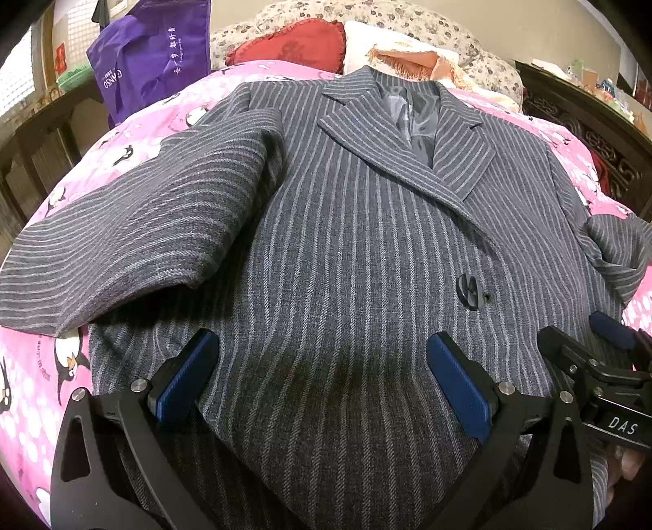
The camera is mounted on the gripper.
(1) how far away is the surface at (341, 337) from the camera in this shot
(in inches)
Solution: 4.0 inches
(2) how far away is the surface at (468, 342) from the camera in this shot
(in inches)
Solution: 3.9 inches
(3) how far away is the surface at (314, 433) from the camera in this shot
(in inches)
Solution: 2.9 inches
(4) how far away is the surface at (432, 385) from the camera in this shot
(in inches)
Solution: 3.5 inches
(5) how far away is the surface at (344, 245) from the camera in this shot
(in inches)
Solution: 5.2 inches
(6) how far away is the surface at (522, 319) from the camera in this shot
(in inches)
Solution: 4.2 inches
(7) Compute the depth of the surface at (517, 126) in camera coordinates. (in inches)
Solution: 8.3 inches
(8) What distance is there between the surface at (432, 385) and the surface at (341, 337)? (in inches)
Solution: 1.8 inches
